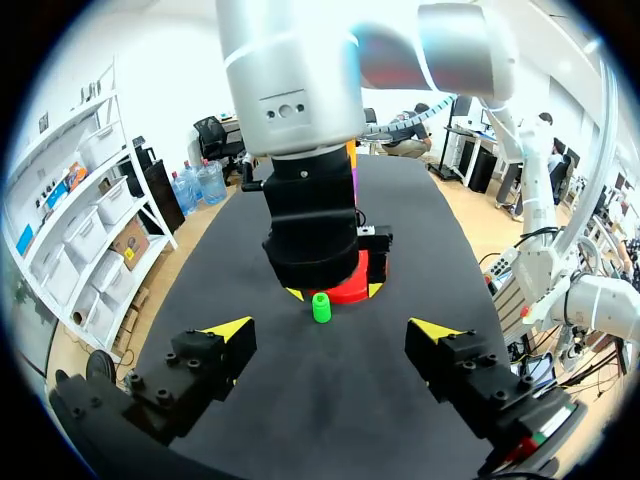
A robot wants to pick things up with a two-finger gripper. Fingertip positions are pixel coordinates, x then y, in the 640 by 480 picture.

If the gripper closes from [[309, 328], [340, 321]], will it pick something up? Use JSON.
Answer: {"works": false, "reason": "misses"}

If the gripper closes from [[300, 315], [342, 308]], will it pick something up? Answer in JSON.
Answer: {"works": true}

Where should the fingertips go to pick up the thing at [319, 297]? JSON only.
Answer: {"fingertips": [[306, 311], [336, 308]]}

